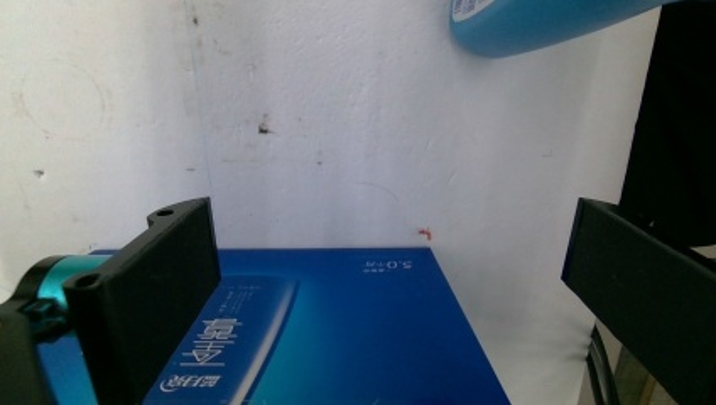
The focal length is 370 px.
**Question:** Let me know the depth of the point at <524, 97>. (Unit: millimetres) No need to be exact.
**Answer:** From the viewpoint of this photo, the point at <524, 97> is 244 mm away.

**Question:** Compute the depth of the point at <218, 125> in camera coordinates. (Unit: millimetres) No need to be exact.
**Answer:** By my estimate, the point at <218, 125> is 240 mm from the camera.

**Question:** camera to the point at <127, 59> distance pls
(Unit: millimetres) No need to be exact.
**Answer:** The point at <127, 59> appears at a camera distance of 227 mm.

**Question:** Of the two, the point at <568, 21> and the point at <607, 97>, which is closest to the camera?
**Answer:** Of the point at <568, 21> and the point at <607, 97>, the shallower in depth is the point at <568, 21>.

